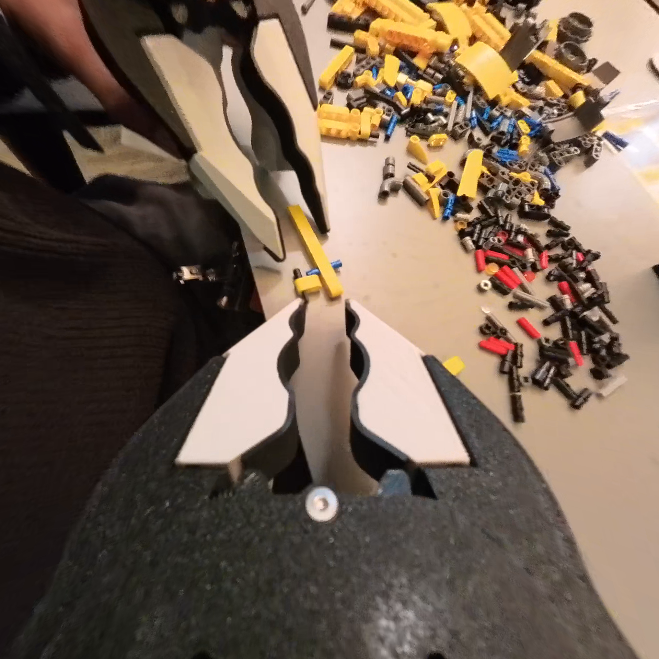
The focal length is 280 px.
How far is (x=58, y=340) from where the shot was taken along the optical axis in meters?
0.143

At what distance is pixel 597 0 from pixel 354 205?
18.58 inches

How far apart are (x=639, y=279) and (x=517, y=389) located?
150 millimetres

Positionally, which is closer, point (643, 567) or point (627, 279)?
point (643, 567)

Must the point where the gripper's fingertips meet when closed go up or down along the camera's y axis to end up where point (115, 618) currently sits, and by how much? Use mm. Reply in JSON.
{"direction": "down", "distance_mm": 56}

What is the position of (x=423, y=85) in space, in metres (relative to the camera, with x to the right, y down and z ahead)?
(0.081, -0.211, 0.239)

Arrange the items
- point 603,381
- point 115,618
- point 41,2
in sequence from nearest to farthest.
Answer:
point 115,618 → point 41,2 → point 603,381

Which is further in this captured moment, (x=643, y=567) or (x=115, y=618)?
(x=643, y=567)

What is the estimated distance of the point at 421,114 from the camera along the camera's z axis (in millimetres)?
227

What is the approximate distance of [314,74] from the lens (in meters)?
0.239

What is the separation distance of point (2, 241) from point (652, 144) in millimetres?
501

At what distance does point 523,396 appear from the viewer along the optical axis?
0.552 ft

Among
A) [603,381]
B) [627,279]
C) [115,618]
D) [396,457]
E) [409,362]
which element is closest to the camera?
[115,618]

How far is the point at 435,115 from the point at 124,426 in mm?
323

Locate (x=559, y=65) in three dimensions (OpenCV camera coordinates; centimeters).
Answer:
(22.0, -25.2, 26.4)

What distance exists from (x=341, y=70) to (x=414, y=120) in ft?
0.265

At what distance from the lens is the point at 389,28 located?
0.802 feet

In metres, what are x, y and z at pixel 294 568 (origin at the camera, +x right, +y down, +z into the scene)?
(-0.006, 0.038, 0.044)

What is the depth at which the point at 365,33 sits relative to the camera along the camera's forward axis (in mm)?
252

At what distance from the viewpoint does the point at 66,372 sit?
142 mm

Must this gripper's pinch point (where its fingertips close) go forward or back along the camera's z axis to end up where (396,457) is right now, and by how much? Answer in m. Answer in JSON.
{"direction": "back", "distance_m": 0.087}

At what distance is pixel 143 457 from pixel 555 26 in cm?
51.4

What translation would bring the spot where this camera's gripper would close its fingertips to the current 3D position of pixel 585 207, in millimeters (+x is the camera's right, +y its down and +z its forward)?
(210, -86, 74)

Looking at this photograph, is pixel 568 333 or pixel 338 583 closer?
pixel 338 583

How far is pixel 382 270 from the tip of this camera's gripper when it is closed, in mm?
55

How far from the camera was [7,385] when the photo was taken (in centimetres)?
12.6

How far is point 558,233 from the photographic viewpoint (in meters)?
0.209
